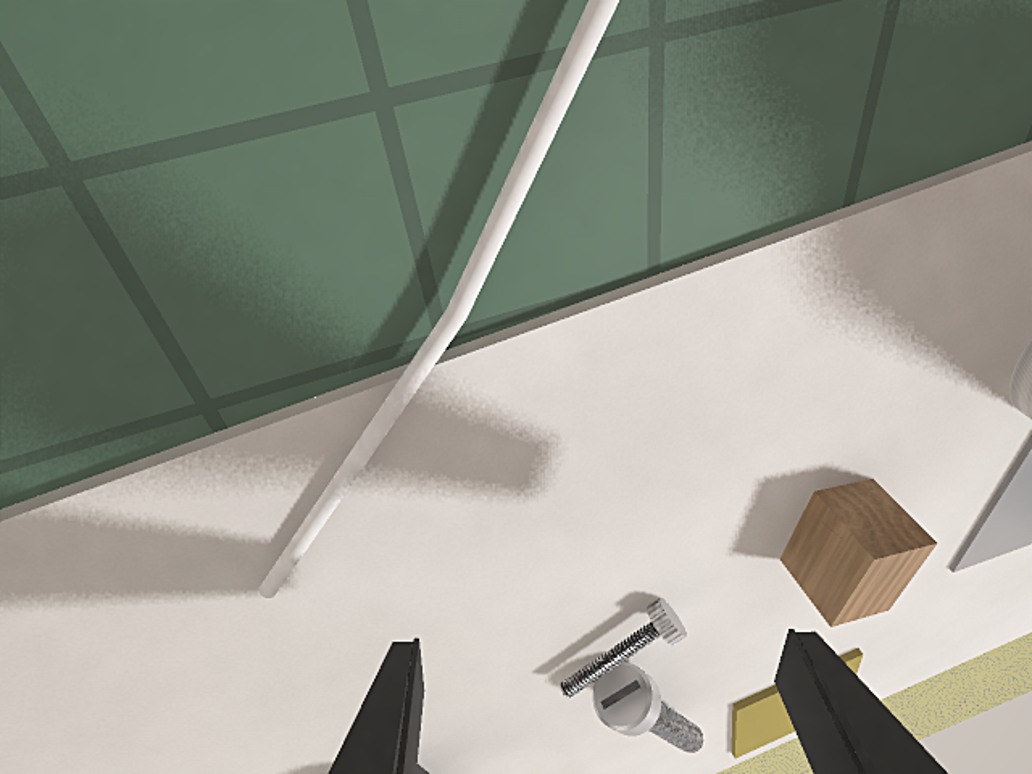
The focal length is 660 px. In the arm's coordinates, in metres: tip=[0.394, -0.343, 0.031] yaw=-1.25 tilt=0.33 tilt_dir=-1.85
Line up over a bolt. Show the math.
Bolt: pixel (658, 626)
Going straight down, the gripper lands at: (547, 533)
Error right in the picture ≈ 0.031 m
Error up in the picture ≈ -0.041 m
Picture right, in the arm's axes = (cos(yaw), sin(yaw)) = (cos(-1.25), sin(-1.25)) = (0.315, -0.949)
Picture up, in the arm's axes = (-sin(yaw), cos(yaw)) = (0.949, 0.315)
Move = error right × picture right + error up × picture up = 0.031 × (0.315, -0.949) + (-0.041) × (0.949, 0.315) = (-0.029, -0.042) m
Goal = tip + move = (0.394, -0.343) + (-0.029, -0.042) = (0.365, -0.385) m
Distance to move = √((-0.029)² + (-0.042)²) = 0.051 m
Lined up to begin with (within 0.02 m)? 0.051 ≥ 0.02, so no
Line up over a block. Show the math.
Block: pixel (855, 550)
Going straight down, the gripper lands at: (547, 533)
Error right in the picture ≈ 0.077 m
Error up in the picture ≈ -0.014 m
Picture right, in the arm's axes = (cos(yaw), sin(yaw)) = (cos(-1.25), sin(-1.25)) = (0.315, -0.949)
Picture up, in the arm's axes = (-sin(yaw), cos(yaw)) = (0.949, 0.315)
Move = error right × picture right + error up × picture up = 0.077 × (0.315, -0.949) + (-0.014) × (0.949, 0.315) = (0.011, -0.077) m
Goal = tip + move = (0.394, -0.343) + (0.011, -0.077) = (0.405, -0.420) m
Distance to move = √(0.011² + (-0.077)²) = 0.078 m
Lined up to begin with (within 0.02 m)? 0.078 ≥ 0.02, so no
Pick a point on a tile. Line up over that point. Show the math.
Tile: pixel (768, 715)
Going straight down, the gripper lands at: (547, 533)
Error right in the picture ≈ 0.100 m
Error up in the picture ≈ -0.151 m
Picture right, in the arm's axes = (cos(yaw), sin(yaw)) = (cos(-1.25), sin(-1.25)) = (0.315, -0.949)
Picture up, in the arm's axes = (-sin(yaw), cos(yaw)) = (0.949, 0.315)
Move = error right × picture right + error up × picture up = 0.100 × (0.315, -0.949) + (-0.151) × (0.949, 0.315) = (-0.112, -0.142) m
Goal = tip + move = (0.394, -0.343) + (-0.112, -0.142) = (0.282, -0.485) m
Distance to move = √((-0.112)² + (-0.142)²) = 0.181 m
Lined up to begin with (within 0.02 m)? 0.181 ≥ 0.02, so no
